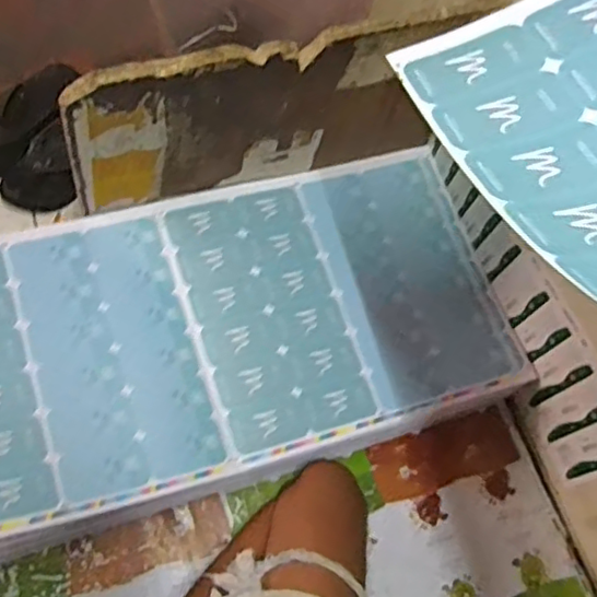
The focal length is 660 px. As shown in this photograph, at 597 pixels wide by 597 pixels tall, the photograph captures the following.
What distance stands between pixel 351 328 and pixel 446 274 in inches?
6.56

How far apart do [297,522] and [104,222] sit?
1.450 feet

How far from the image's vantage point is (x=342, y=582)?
65.4 centimetres

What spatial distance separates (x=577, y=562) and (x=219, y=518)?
478 mm

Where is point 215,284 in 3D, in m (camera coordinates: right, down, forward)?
(-0.108, -0.018, 0.851)

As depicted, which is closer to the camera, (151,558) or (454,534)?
(151,558)

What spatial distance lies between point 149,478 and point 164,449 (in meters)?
0.037

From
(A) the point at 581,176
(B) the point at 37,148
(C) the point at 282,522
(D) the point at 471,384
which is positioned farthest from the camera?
(B) the point at 37,148

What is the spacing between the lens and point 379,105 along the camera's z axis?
33.87 inches

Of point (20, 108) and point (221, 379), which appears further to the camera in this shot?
point (20, 108)

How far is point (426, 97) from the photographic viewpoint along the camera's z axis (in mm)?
509

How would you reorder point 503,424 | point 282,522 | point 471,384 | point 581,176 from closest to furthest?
point 581,176, point 282,522, point 471,384, point 503,424

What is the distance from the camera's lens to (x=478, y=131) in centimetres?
48.6

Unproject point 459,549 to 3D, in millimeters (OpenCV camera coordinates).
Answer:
(209, 330, 892)

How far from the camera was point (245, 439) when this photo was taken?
0.785 m

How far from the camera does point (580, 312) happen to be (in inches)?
31.92

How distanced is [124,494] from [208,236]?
346 mm

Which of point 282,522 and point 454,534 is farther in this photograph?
point 454,534

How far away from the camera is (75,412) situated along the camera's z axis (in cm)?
73.2

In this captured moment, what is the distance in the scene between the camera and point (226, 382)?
80.9 centimetres

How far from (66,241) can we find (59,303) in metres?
0.091

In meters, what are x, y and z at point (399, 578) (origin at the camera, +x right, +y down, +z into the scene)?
(0.128, 0.360, 0.861)

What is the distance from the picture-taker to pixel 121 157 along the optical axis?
765 mm
